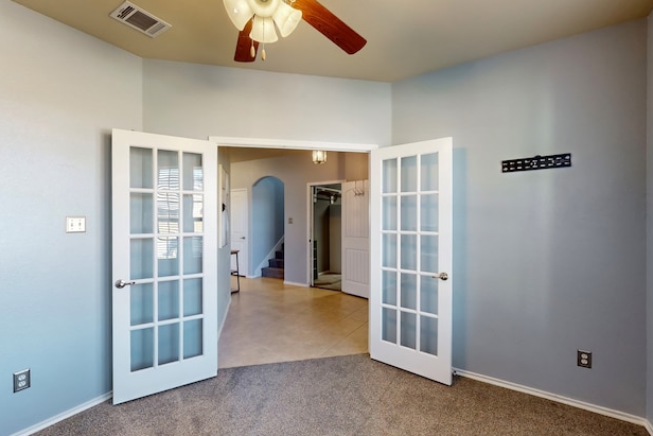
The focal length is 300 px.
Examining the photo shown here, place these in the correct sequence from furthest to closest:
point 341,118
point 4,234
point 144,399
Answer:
1. point 341,118
2. point 144,399
3. point 4,234

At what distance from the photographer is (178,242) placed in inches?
97.8

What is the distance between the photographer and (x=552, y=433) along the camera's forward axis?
6.32ft

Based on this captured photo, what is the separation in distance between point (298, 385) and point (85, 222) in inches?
80.4

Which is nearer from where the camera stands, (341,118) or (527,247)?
(527,247)

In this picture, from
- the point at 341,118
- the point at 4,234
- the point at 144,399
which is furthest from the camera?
the point at 341,118

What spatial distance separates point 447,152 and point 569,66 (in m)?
1.03

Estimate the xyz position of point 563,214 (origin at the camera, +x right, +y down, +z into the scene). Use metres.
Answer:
(1.77, -0.02, 2.25)

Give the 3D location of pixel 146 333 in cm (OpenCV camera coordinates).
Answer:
(-144, 93, 245)

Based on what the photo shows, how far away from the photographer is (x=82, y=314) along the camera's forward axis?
2201 millimetres

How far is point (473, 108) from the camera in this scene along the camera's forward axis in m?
2.59

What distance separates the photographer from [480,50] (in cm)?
242

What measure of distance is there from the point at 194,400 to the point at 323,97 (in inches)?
109

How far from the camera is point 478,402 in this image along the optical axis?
7.35 feet

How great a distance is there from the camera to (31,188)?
1.97m

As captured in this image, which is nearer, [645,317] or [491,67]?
[645,317]

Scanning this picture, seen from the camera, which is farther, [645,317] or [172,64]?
[172,64]

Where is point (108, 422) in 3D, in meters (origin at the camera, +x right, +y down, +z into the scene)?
(-1.46, 1.37, 2.05)

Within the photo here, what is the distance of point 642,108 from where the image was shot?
6.57 feet

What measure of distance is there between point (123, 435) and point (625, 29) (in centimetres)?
425

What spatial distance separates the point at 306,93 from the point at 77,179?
1959 mm

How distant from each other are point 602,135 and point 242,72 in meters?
2.88

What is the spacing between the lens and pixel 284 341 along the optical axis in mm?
3405
